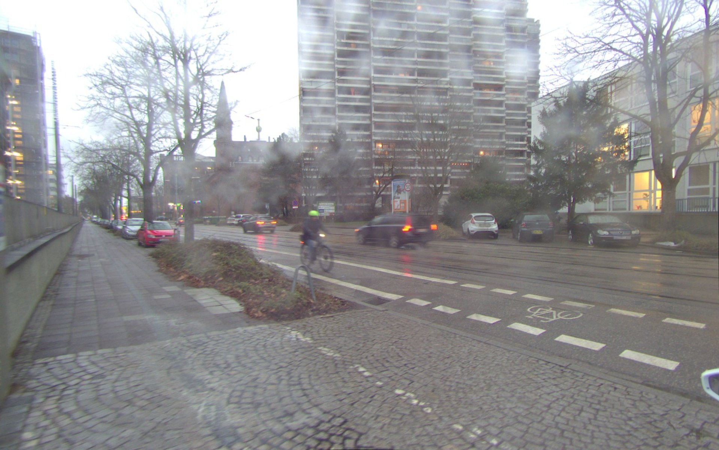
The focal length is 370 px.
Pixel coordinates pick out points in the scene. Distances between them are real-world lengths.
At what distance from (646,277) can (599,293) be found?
219cm

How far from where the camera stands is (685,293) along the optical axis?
21.6 ft

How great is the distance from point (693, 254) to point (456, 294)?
36.6ft

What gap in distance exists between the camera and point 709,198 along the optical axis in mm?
22333

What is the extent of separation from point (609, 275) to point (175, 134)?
15.0 metres

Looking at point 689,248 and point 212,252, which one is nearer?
point 212,252

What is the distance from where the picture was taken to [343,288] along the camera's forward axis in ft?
27.4

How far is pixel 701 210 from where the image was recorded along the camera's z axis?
2129 cm

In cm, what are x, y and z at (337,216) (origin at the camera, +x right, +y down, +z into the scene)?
(-349, -146, 5150)

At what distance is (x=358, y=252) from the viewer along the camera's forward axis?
14081 millimetres

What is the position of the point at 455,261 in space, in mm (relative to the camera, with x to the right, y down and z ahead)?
(2871, 987, 11383)

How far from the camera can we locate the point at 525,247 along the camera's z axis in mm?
15189

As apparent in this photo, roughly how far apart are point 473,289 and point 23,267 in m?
7.55

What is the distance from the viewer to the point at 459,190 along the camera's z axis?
30833 mm

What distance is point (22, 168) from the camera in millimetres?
56653

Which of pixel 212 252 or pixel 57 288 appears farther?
pixel 212 252

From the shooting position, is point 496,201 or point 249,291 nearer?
point 249,291

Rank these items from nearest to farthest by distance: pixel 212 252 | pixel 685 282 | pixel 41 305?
pixel 41 305 < pixel 685 282 < pixel 212 252

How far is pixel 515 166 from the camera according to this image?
236 feet

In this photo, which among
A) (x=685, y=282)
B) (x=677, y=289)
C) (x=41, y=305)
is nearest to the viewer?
(x=41, y=305)

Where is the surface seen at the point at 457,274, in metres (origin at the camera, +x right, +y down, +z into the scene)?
(2.35, 1.11, 9.11)

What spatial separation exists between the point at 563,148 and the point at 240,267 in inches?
819

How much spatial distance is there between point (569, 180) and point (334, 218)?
112 ft
